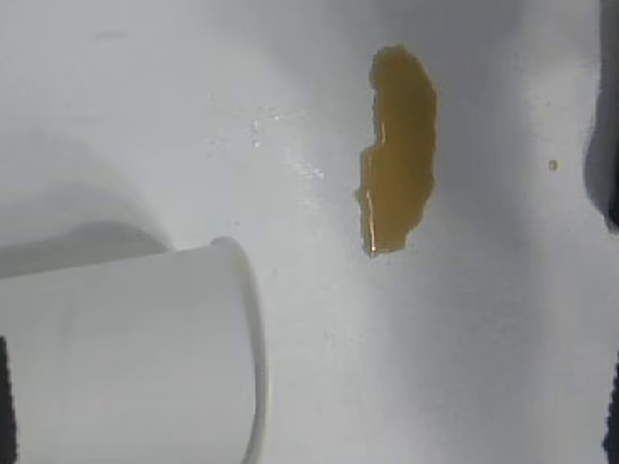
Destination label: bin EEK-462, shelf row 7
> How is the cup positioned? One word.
Sideways
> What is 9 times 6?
54
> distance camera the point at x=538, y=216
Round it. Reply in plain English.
Relative to the camera, the point at x=538, y=216 sits at a depth of 35cm.
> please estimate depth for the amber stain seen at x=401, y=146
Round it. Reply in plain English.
The depth of the amber stain seen at x=401, y=146 is 31cm.
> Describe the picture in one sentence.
A white cup lies on its side on a pale surface near a brown puddle-like patch, with dark parts at the edges of the view.
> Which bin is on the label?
EEK-462
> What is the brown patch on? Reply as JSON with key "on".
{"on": "white surface"}
